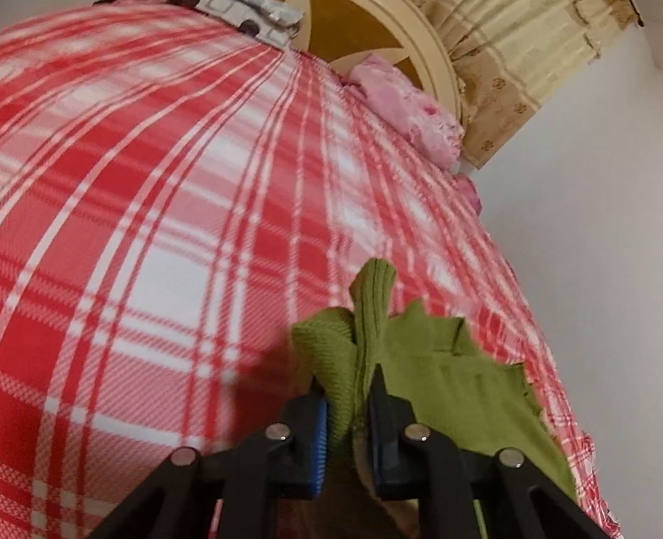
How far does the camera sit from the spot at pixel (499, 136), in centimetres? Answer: 150.8 centimetres
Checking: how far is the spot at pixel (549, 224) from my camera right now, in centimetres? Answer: 158.6 centimetres
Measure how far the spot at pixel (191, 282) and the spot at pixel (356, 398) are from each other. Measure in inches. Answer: 4.5 inches
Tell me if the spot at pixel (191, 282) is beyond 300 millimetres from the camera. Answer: no
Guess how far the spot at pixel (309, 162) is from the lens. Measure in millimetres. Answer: 373 millimetres
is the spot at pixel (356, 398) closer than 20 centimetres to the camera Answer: yes
